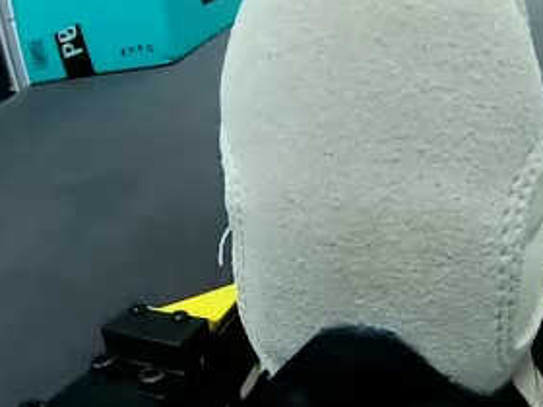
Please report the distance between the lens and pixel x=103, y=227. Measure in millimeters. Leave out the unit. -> 216
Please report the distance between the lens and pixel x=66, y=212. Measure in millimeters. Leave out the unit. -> 235
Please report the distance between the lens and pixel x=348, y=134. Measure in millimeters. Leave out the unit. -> 59
